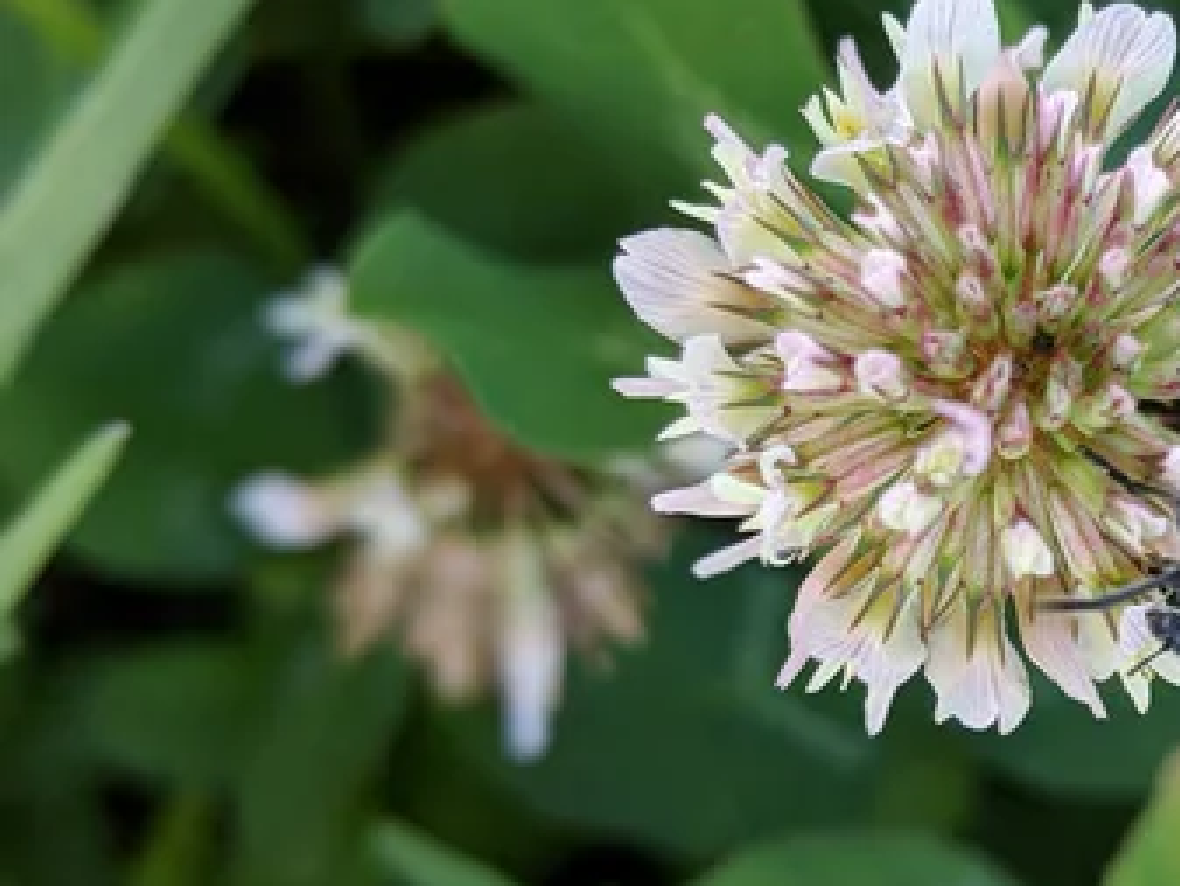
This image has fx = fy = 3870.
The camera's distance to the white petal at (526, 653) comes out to 13.2 centimeters.
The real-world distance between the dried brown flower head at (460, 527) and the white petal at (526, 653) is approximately 0.5 centimeters.
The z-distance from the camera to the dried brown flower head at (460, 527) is 13.3 centimeters.
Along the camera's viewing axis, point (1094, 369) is 10.4 centimeters out.
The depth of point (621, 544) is 13.2 centimeters.
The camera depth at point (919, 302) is 10.3 centimeters.
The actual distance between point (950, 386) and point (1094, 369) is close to 0.4 centimeters.
